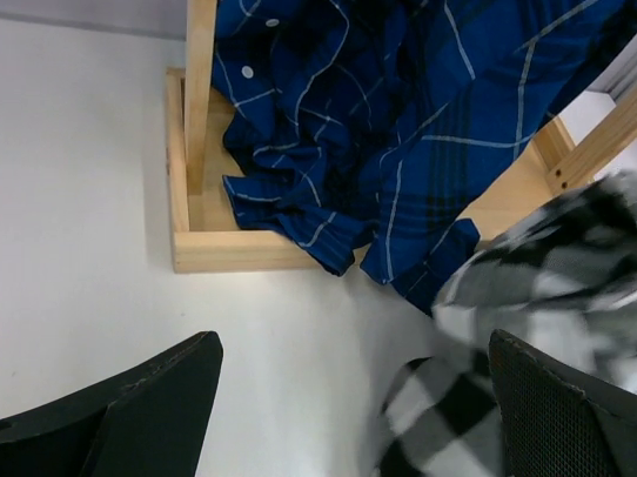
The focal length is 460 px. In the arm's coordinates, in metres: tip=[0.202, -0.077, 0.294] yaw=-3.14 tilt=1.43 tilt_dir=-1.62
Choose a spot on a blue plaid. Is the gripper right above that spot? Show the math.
Blue plaid: pixel (410, 106)
Spot straight below the gripper: (250, 474)
Error right in the picture ≈ 0.082 m
Error up in the picture ≈ 0.270 m
Picture right, in the arm's axes = (cos(yaw), sin(yaw)) = (cos(-3.14), sin(-3.14)) = (-1.000, -0.002)
Picture up, in the arm's axes = (-sin(yaw), cos(yaw)) = (0.002, -1.000)
Move = error right × picture right + error up × picture up = 0.082 × (-1.000, -0.002) + 0.270 × (0.002, -1.000) = (-0.081, -0.270) m
Goal = tip + move = (0.202, -0.077) + (-0.081, -0.270) = (0.121, -0.347) m
Distance to move = √((-0.081)² + (-0.270)²) = 0.282 m
Lined up (within 0.02 m)? 0.282 ≥ 0.02, so no
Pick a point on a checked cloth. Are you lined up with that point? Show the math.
Checked cloth: pixel (565, 328)
Spot straight below the gripper: (250, 474)
Error right in the picture ≈ 0.154 m
Error up in the picture ≈ 0.058 m
Picture right, in the arm's axes = (cos(yaw), sin(yaw)) = (cos(-3.14), sin(-3.14)) = (-1.000, -0.002)
Picture up, in the arm's axes = (-sin(yaw), cos(yaw)) = (0.002, -1.000)
Move = error right × picture right + error up × picture up = 0.154 × (-1.000, -0.002) + 0.058 × (0.002, -1.000) = (-0.154, -0.058) m
Goal = tip + move = (0.202, -0.077) + (-0.154, -0.058) = (0.048, -0.135) m
Distance to move = √((-0.154)² + (-0.058)²) = 0.165 m
Lined up (within 0.02 m)? 0.165 ≥ 0.02, so no
